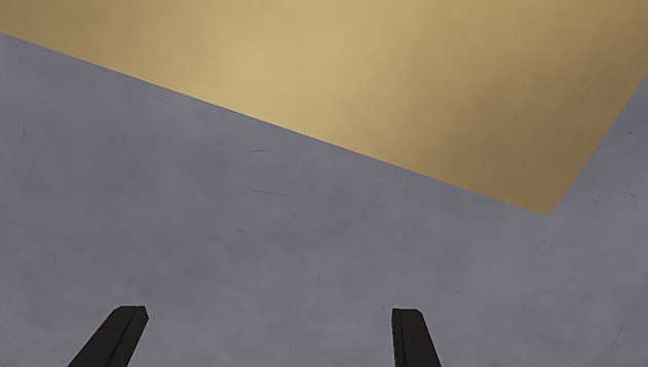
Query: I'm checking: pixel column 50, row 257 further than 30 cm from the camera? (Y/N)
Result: Y
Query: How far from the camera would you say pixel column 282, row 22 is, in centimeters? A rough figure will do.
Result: 40 cm
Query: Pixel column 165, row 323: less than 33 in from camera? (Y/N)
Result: Y
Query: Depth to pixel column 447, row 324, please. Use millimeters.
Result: 552 mm
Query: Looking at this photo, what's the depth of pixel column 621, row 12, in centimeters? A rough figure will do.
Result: 37 cm
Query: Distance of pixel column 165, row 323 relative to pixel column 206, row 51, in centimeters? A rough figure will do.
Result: 35 cm
